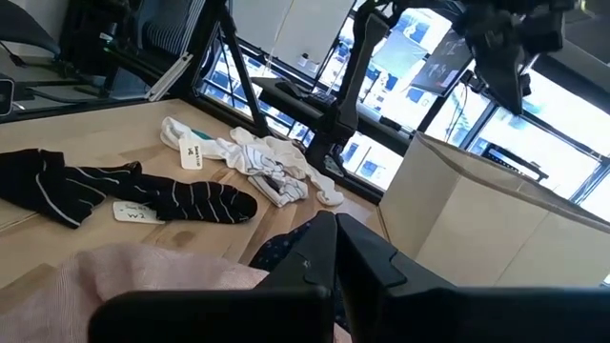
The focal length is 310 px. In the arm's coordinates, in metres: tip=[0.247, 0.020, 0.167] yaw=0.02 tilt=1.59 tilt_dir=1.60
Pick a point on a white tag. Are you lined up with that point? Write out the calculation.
White tag: at (132, 212)
Where the gripper would land, going straight down: below the picture
Gap right in the picture ~ -0.133 m
Gap up in the picture ~ 0.199 m
Picture right, in the arm's axes = (cos(yaw), sin(yaw)) = (cos(0.02), sin(0.02)) = (1.000, 0.020)
Picture up, in the arm's axes = (-sin(yaw), cos(yaw)) = (-0.020, 1.000)
Move = gap right * picture right + gap up * picture up = -0.133 * (1.000, 0.020) + 0.199 * (-0.020, 1.000) = (-0.137, 0.196) m
Target = tip + move = (0.247, 0.020) + (-0.137, 0.196) = (0.110, 0.216) m
Distance to move = sqrt((-0.137)**2 + 0.196**2) = 0.239 m
Lined up (within 0.02 m)? 0.239 >= 0.02, so no
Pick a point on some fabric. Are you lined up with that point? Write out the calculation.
Fabric: at (55, 190)
Where the gripper would land, going straight down: below the picture
Gap right in the picture ~ -0.199 m
Gap up in the picture ~ 0.178 m
Picture right, in the arm's axes = (cos(yaw), sin(yaw)) = (cos(0.02), sin(0.02)) = (1.000, 0.020)
Picture up, in the arm's axes = (-sin(yaw), cos(yaw)) = (-0.020, 1.000)
Move = gap right * picture right + gap up * picture up = -0.199 * (1.000, 0.020) + 0.178 * (-0.020, 1.000) = (-0.203, 0.174) m
Target = tip + move = (0.247, 0.020) + (-0.203, 0.174) = (0.044, 0.194) m
Distance to move = sqrt((-0.203)**2 + 0.174**2) = 0.267 m
Lined up (within 0.02 m)? 0.267 >= 0.02, so no
